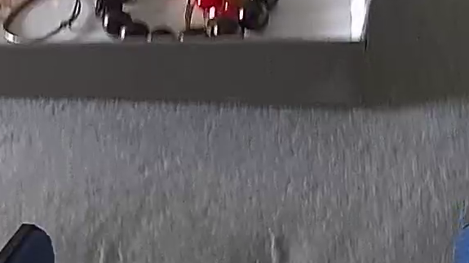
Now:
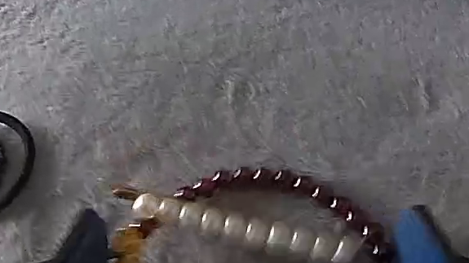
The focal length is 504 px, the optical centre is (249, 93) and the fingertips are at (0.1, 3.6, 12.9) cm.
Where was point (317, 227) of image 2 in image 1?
out of view
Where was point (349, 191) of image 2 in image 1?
out of view
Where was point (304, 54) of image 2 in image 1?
[164, 217]
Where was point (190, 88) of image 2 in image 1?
[67, 256]
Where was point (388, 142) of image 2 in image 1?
out of view
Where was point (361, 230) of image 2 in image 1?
out of view
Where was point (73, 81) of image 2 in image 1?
out of view
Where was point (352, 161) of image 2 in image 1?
out of view
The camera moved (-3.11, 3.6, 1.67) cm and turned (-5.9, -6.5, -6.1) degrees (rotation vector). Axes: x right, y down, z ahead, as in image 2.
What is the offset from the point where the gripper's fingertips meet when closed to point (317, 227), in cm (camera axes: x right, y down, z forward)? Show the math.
Same point in image 1: out of view, so can't triangulate
Estimated depth ≈ 12.5 cm
Right of the camera = (x - centre x) · depth / focal length = (317 - 249) · 12.5 / 504 = 1.7 cm
Down from the camera = (y - centre y) · depth / focal length = (227 - 93) · 12.5 / 504 = 3.3 cm
Offset = (right, down, depth) - fingertips = (1.7, 3.3, 12.5) - (0.1, 3.6, 12.9) = (1.6, -0.3, -0.4) cm
Is that point where the fingertips would close? yes
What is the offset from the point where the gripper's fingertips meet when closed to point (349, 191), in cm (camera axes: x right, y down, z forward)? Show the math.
Same point in image 1: out of view, so can't triangulate
Estimated depth ≈ 13.0 cm
Right of the camera = (x - centre x) · depth / focal length = (349 - 249) · 13.0 / 504 = 2.6 cm
Down from the camera = (y - centre y) · depth / focal length = (191 - 93) · 13.0 / 504 = 2.5 cm
Offset = (right, down, depth) - fingertips = (2.6, 2.5, 13.0) - (0.1, 3.6, 12.9) = (2.5, -1.1, 0.1) cm
Is that point where the fingertips would close? maybe
